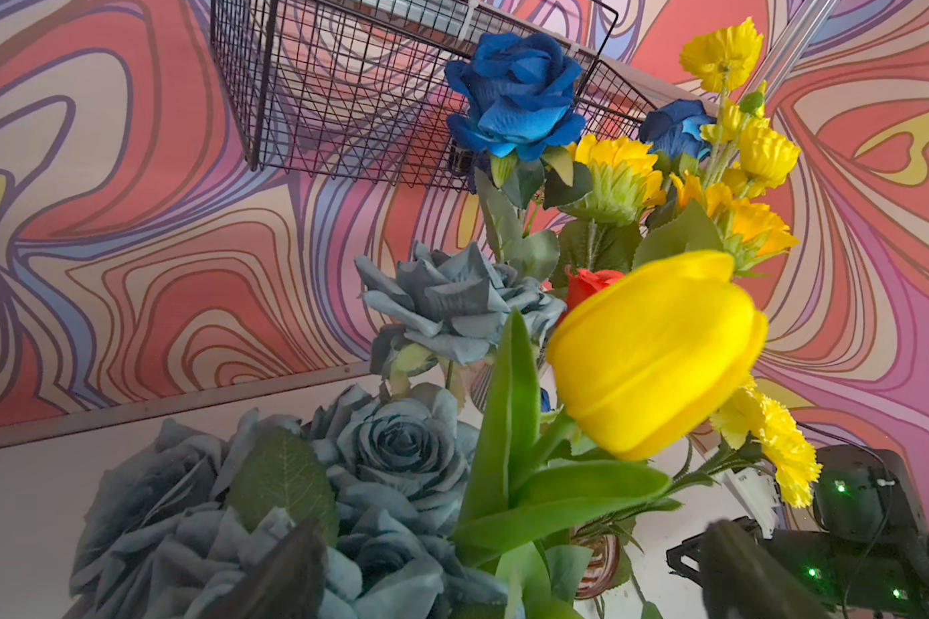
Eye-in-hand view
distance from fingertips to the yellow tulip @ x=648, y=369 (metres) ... 0.045
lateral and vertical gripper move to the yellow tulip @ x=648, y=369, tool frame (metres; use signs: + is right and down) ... [0.026, -0.036]
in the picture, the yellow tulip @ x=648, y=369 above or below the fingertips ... above
